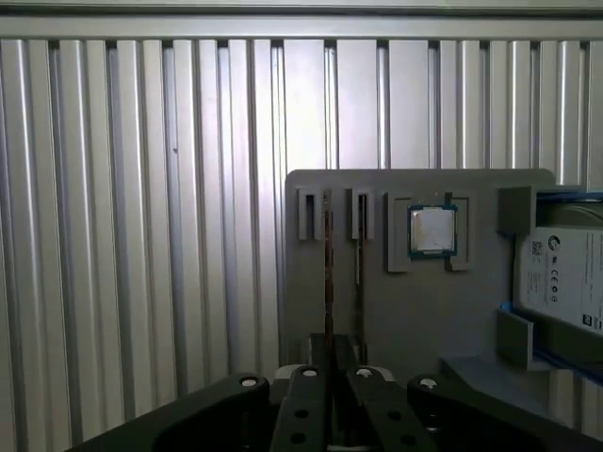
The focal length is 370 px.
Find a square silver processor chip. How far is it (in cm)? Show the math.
Pixel: (431, 223)
Edge pixels: (432, 207), (432, 252)
Apparent span = 252 - 207 = 45 px
Real span: about 3.2 cm
Depth = focal length * real span / apparent span = 370 * 3.2 / 45 = 26.3 cm
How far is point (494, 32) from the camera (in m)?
0.278
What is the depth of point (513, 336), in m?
0.261
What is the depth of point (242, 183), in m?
0.274
